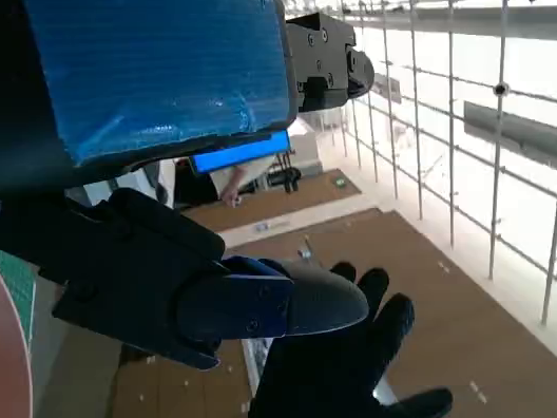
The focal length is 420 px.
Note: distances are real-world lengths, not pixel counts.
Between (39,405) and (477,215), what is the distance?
3297mm

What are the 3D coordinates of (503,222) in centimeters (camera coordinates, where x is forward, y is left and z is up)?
(321.7, -180.1, -10.5)

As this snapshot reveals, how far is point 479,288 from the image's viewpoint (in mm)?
2821

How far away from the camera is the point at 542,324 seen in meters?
2.54

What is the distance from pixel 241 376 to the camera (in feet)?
8.47

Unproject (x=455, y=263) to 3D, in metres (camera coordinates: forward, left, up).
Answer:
(3.106, -1.352, -0.415)

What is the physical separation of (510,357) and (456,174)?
1828 millimetres

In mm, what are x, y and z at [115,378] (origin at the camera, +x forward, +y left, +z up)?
(2657, 1026, -1067)

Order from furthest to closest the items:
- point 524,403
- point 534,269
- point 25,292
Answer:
1. point 534,269
2. point 524,403
3. point 25,292

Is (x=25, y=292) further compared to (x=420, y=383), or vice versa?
(x=420, y=383)

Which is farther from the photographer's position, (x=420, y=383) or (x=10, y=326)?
(x=420, y=383)

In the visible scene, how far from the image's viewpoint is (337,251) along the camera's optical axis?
346.4 centimetres

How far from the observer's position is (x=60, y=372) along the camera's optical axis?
6.734 feet

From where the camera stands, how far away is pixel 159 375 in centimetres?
264.4

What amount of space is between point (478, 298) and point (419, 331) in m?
0.54

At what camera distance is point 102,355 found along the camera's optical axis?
259.4 cm

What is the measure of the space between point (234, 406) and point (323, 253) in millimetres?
1458

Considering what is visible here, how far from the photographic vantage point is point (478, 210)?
3.46m

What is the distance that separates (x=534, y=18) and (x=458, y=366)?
221.0cm

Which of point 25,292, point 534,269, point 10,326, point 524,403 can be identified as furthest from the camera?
point 534,269

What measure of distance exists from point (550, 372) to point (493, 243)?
4.110 feet

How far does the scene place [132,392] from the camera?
2550mm

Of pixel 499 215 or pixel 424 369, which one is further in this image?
pixel 499 215
